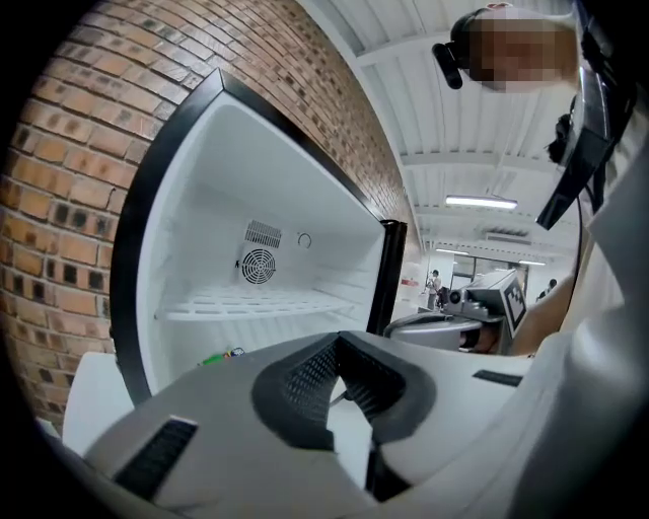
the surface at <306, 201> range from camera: 26.6 cm
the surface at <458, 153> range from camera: 139.9 cm
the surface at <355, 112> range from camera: 81.0 cm
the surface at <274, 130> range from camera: 12.1 cm
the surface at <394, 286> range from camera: 35.0 cm
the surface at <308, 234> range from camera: 44.5 cm
